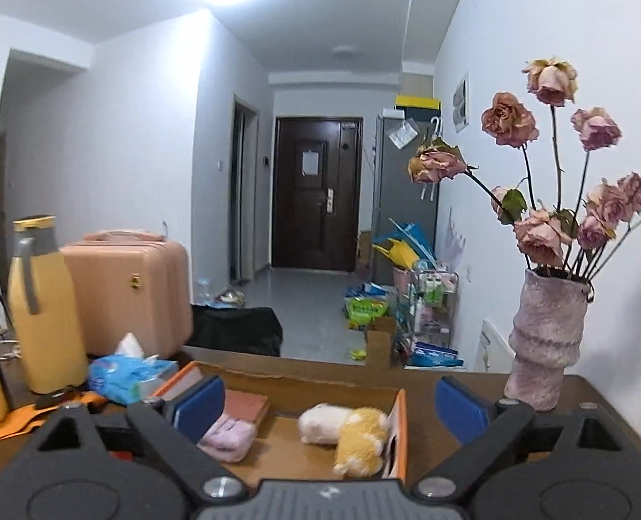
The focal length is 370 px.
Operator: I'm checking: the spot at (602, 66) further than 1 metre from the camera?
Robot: no
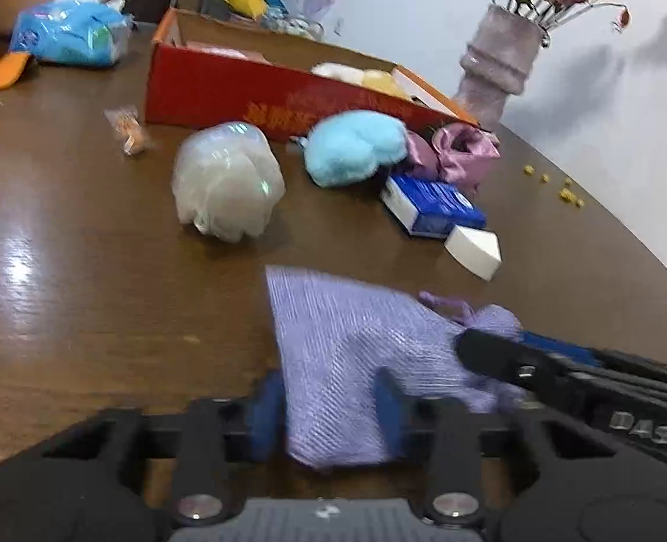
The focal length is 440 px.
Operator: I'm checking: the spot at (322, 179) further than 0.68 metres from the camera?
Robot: no
